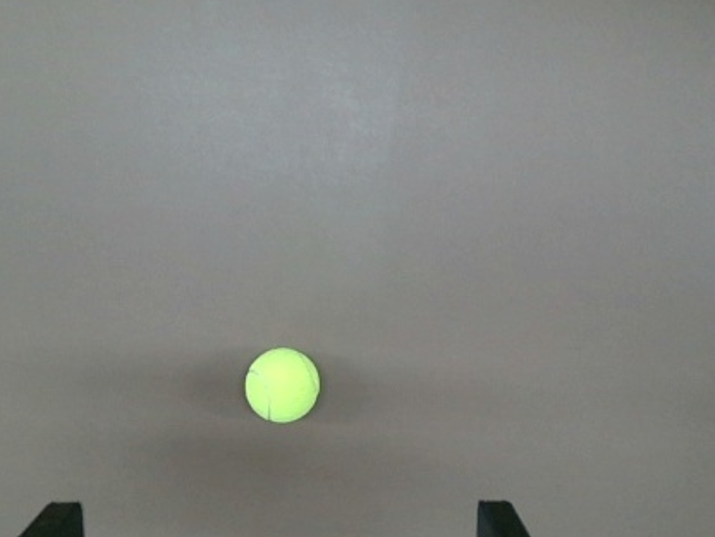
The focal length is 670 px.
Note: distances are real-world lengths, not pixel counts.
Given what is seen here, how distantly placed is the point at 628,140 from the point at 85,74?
45.9 cm

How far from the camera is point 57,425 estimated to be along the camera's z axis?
0.570m

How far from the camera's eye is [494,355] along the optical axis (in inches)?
23.10

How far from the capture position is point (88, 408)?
0.570m

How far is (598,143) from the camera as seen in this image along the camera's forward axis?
573mm

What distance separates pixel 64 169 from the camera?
0.543m

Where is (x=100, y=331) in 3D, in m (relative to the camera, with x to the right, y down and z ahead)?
(-0.221, 0.054, 0.562)

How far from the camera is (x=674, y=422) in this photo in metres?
0.604

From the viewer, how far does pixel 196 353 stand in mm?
570

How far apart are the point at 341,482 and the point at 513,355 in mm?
189

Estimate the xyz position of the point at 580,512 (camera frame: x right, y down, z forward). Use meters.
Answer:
(0.200, 0.219, 0.609)

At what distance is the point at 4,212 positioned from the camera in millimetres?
543

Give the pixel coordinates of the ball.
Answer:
(282,384)

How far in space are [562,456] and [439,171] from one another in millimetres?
277

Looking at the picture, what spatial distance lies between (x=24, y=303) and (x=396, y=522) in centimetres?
37.8
